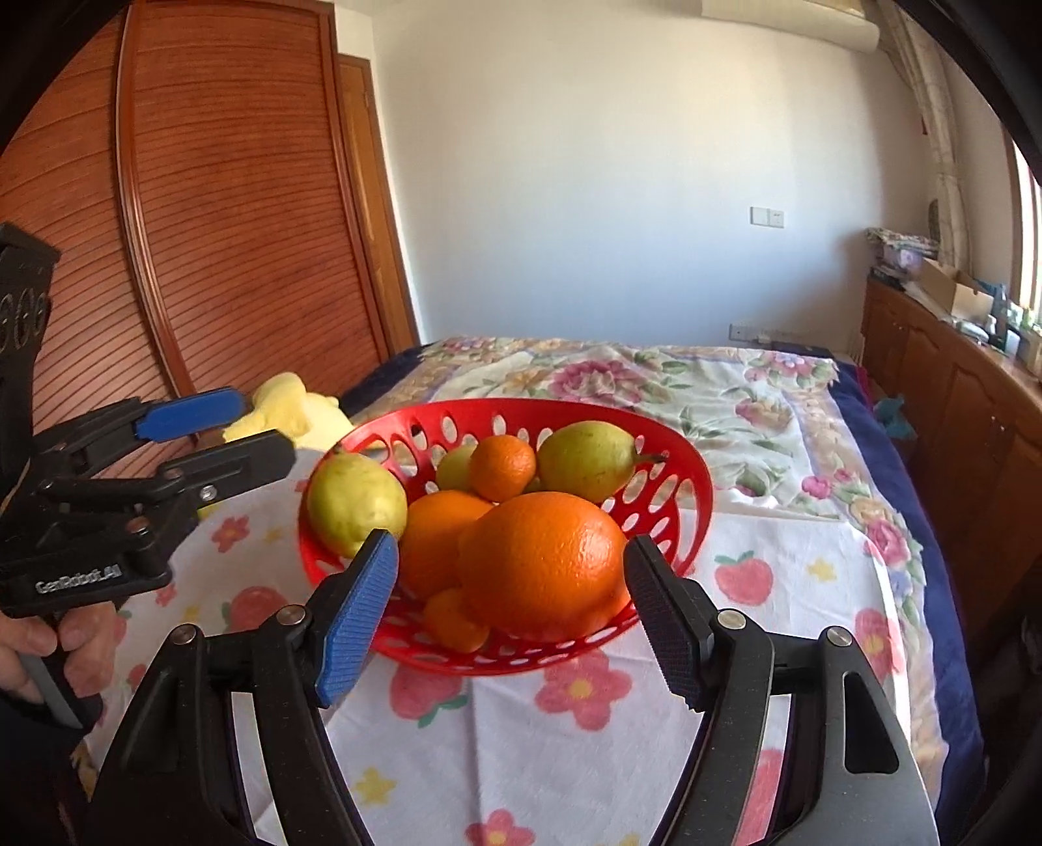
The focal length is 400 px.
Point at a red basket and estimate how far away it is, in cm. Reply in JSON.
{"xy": [410, 438], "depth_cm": 31.5}
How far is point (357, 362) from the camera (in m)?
1.195
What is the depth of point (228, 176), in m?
0.629
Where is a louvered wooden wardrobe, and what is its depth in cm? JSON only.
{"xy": [240, 233], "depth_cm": 71.4}
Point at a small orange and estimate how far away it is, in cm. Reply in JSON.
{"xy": [501, 462], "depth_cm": 25.2}
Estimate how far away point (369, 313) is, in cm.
121.5
